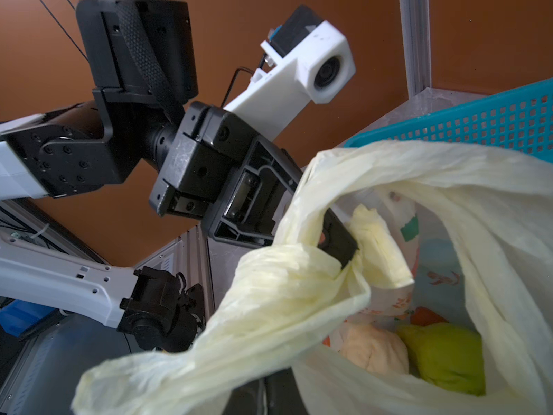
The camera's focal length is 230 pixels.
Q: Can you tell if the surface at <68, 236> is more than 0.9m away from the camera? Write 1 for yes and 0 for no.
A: 0
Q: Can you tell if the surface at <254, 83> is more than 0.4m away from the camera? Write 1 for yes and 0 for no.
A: 0
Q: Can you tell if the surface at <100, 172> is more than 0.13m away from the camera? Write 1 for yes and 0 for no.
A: 1
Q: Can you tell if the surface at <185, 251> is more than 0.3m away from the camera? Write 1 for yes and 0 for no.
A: 1
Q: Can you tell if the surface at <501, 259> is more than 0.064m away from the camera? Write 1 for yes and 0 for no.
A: 1
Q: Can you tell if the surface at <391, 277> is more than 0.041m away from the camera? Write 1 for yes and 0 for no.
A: 1
